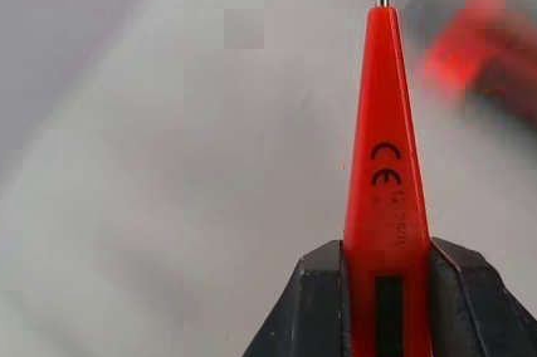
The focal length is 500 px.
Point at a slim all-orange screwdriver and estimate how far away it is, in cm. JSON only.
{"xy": [382, 197], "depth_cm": 9.0}
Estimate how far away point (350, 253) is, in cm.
9.1
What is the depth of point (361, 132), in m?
0.09
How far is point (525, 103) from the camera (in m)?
0.16
